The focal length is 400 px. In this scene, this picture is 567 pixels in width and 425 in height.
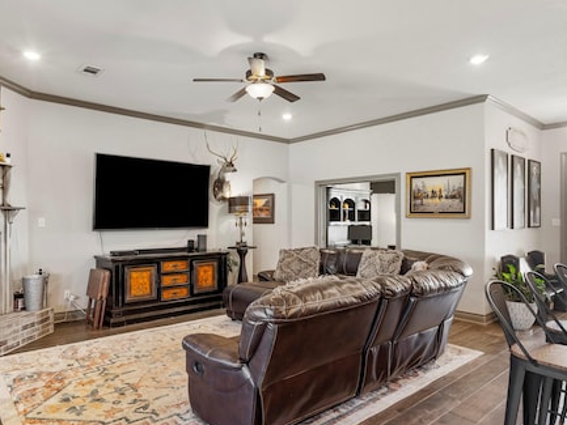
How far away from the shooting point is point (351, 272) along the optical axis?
18.5 feet

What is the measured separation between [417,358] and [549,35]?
9.65ft

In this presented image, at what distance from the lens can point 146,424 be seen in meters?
2.62

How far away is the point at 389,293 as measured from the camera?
270 cm

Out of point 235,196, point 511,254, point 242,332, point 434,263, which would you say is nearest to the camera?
point 242,332

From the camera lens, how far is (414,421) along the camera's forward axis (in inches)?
107

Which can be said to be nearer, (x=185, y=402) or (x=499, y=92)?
(x=185, y=402)

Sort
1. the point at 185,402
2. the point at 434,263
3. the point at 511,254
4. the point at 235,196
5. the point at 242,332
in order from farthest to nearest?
the point at 235,196 → the point at 511,254 → the point at 434,263 → the point at 185,402 → the point at 242,332

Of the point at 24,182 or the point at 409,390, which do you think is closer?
the point at 409,390

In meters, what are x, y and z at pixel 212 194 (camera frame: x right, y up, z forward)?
(-1.19, 0.31, 6.69)

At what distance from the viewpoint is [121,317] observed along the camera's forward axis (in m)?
4.96

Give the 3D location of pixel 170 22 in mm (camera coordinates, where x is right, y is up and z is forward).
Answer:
(-895, 1506, 3132)

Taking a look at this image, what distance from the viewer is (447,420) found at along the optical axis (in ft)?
9.01

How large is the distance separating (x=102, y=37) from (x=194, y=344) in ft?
8.79

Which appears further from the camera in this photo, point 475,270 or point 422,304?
point 475,270

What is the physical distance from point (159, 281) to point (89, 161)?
188 centimetres

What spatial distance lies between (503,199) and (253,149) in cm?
406

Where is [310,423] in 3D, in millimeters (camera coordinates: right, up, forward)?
(177, -1378, 2657)

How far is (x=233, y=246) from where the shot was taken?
22.8 ft

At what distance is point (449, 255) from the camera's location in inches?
212

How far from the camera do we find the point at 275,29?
325 centimetres

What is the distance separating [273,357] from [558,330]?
1554 mm

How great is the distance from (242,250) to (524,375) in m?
5.06
